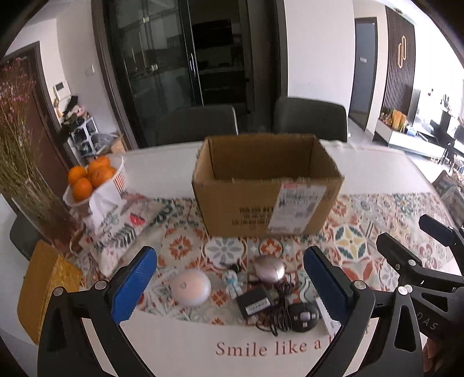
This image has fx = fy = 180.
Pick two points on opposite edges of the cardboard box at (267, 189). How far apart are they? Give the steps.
Actual size ≈ 20.3 cm
Edges: (265, 133), (270, 234)
Size in pixels = √((270 - 265)² + (234 - 133)²) = 101 px
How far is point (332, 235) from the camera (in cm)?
33.9
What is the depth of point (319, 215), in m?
0.293
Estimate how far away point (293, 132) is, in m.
0.768
